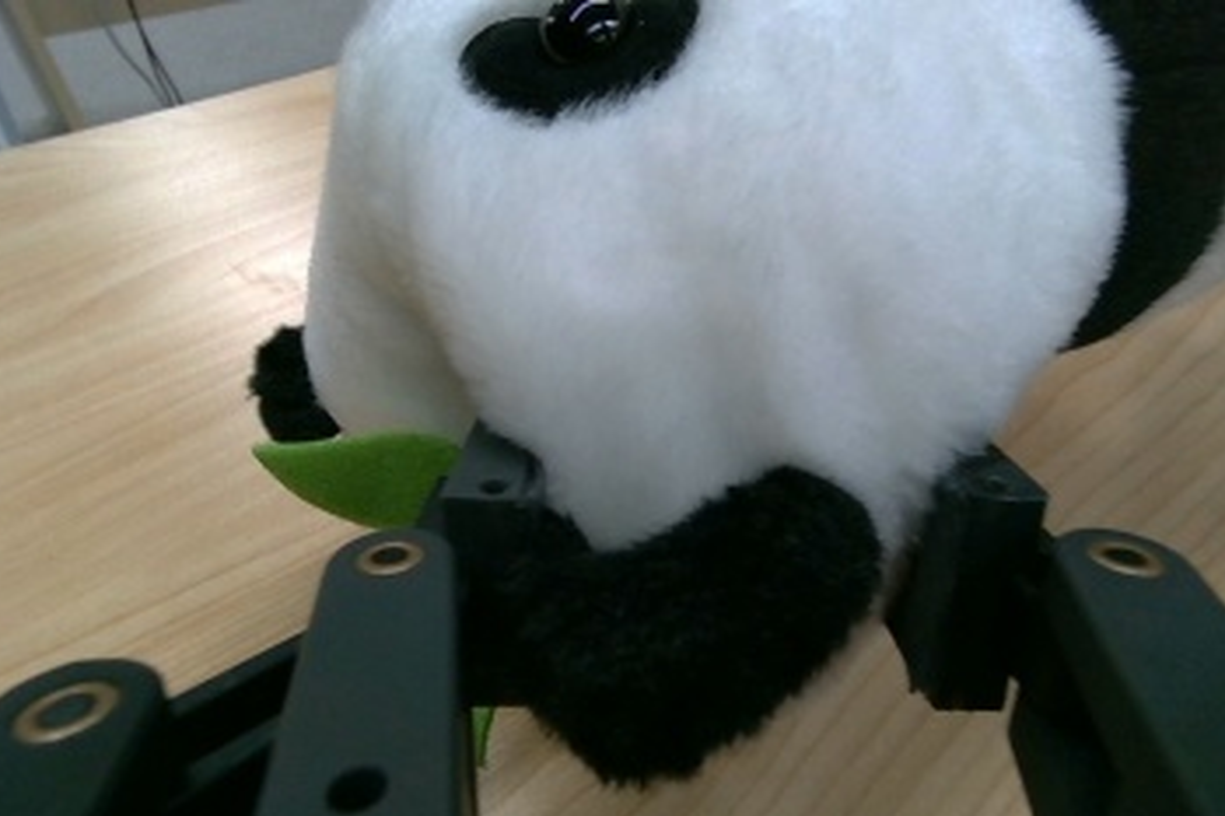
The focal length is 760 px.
Query: If the photo were read like a map with north at the top, which of the soft panda toy or the black ear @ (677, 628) would be further north?
a: the black ear
b: the soft panda toy
Result: b: the soft panda toy
Query: With a dark bar growing down from the image's top, would the black ear stay uncovered longer than the soft panda toy?
a: no
b: yes
Result: b: yes
